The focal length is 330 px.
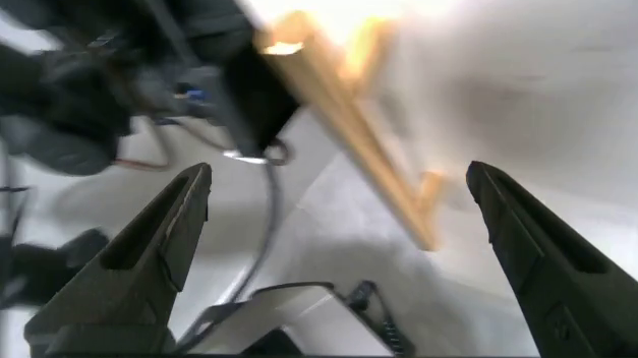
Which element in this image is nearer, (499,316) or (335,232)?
(499,316)

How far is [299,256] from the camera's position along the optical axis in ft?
2.852

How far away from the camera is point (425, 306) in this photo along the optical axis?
68.5 centimetres

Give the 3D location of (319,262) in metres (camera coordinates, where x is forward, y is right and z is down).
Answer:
(0.837, 0.001, 0.211)

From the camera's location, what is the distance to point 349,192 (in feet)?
2.872

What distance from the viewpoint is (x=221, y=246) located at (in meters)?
0.848

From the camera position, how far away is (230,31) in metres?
0.178

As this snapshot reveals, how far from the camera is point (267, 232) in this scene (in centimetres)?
91.1

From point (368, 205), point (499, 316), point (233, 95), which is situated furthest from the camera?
point (368, 205)

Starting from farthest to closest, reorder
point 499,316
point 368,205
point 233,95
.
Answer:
point 368,205 → point 499,316 → point 233,95

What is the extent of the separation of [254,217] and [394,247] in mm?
353

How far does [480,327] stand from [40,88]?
0.722 metres

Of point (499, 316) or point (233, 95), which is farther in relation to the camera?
point (499, 316)

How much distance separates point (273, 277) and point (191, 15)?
78.7 centimetres

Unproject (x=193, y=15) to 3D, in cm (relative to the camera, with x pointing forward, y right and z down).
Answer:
(17.5, -6.6, -8.7)

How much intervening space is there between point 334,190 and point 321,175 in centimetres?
5.9

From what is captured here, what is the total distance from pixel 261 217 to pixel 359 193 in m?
0.263

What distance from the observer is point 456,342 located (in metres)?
0.636

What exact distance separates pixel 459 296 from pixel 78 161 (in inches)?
26.60

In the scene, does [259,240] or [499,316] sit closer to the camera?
[499,316]

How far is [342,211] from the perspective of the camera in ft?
2.836

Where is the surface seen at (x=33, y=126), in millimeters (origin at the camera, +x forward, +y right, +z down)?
(191, -166, -30)

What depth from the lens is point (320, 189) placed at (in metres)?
0.923
